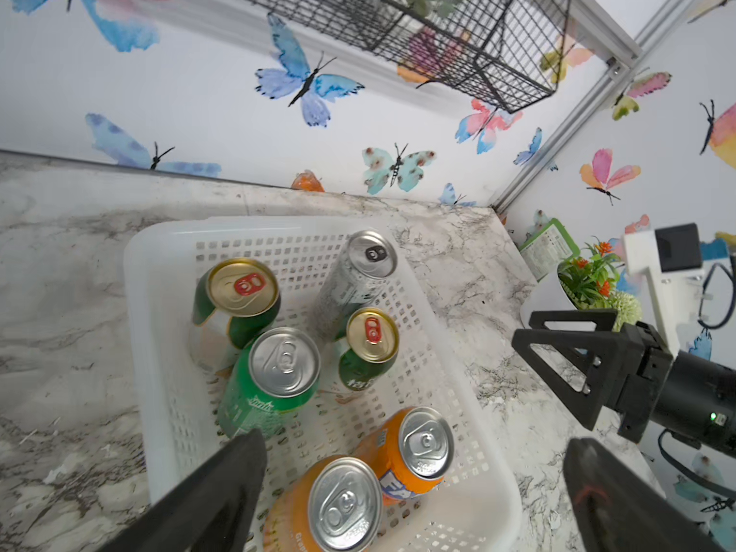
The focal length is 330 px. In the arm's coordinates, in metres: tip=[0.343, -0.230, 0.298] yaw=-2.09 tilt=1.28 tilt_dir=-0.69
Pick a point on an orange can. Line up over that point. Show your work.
Orange can: at (407, 452)
Spot straight below the gripper: (249, 549)
Error right in the picture ≈ 0.085 m
Error up in the picture ≈ 0.053 m
Picture right, in the arm's axes = (cos(yaw), sin(yaw)) = (cos(-2.09), sin(-2.09)) = (-0.496, -0.868)
Picture up, in the arm's axes = (-sin(yaw), cos(yaw)) = (0.868, -0.496)
Move = error right × picture right + error up × picture up = 0.085 × (-0.496, -0.868) + 0.053 × (0.868, -0.496) = (0.004, -0.100) m
New position = tip + move = (0.343, -0.230) + (0.004, -0.100) = (0.347, -0.330) m
Distance to move = √(0.004² + (-0.100)²) = 0.100 m
Lined up to begin with (within 0.02 m)? 0.100 ≥ 0.02, so no
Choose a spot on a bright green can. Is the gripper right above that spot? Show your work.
Bright green can: at (275, 375)
Spot straight below the gripper: (249, 549)
Error right in the picture ≈ -0.029 m, after correcting for the viewing angle (in raw pixels, the point is right of the landing spot)
Error up in the picture ≈ 0.086 m
Picture right, in the arm's axes = (cos(yaw), sin(yaw)) = (cos(-2.09), sin(-2.09)) = (-0.496, -0.868)
Picture up, in the arm's axes = (-sin(yaw), cos(yaw)) = (0.868, -0.496)
Move = error right × picture right + error up × picture up = -0.029 × (-0.496, -0.868) + 0.086 × (0.868, -0.496) = (0.089, -0.017) m
New position = tip + move = (0.343, -0.230) + (0.089, -0.017) = (0.432, -0.247) m
Distance to move = √(0.089² + (-0.017)²) = 0.091 m
Lined up (within 0.02 m)? 0.091 ≥ 0.02, so no
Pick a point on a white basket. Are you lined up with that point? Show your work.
White basket: at (465, 516)
Spot straight below the gripper: (249, 549)
Error right in the picture ≈ 0.185 m
Error up in the picture ≈ 0.027 m
Picture right, in the arm's axes = (cos(yaw), sin(yaw)) = (cos(-2.09), sin(-2.09)) = (-0.496, -0.868)
Picture up, in the arm's axes = (-sin(yaw), cos(yaw)) = (0.868, -0.496)
Move = error right × picture right + error up × picture up = 0.185 × (-0.496, -0.868) + 0.027 × (0.868, -0.496) = (-0.068, -0.174) m
New position = tip + move = (0.343, -0.230) + (-0.068, -0.174) = (0.275, -0.404) m
Distance to move = √((-0.068)² + (-0.174)²) = 0.187 m
Lined up (within 0.02 m)? 0.187 ≥ 0.02, so no
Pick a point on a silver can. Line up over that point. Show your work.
Silver can: at (365, 264)
Spot straight below the gripper: (249, 549)
Error right in the picture ≈ 0.018 m
Error up in the picture ≈ 0.188 m
Picture right, in the arm's axes = (cos(yaw), sin(yaw)) = (cos(-2.09), sin(-2.09)) = (-0.496, -0.868)
Picture up, in the arm's axes = (-sin(yaw), cos(yaw)) = (0.868, -0.496)
Move = error right × picture right + error up × picture up = 0.018 × (-0.496, -0.868) + 0.188 × (0.868, -0.496) = (0.154, -0.109) m
New position = tip + move = (0.343, -0.230) + (0.154, -0.109) = (0.497, -0.339) m
Distance to move = √(0.154² + (-0.109)²) = 0.189 m
Lined up to begin with (within 0.02 m)? 0.189 ≥ 0.02, so no
